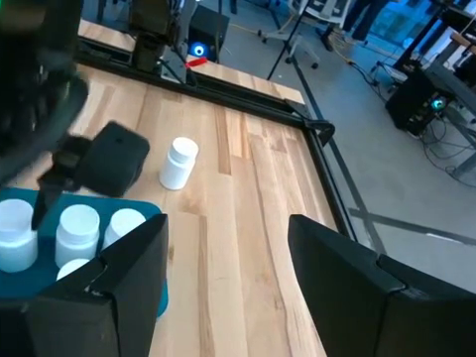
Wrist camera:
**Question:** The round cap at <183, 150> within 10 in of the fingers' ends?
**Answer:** no

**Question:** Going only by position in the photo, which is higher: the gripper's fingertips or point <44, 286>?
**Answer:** the gripper's fingertips

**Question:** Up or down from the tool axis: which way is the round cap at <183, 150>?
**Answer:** down

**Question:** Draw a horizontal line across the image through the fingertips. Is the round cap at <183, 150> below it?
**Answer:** no

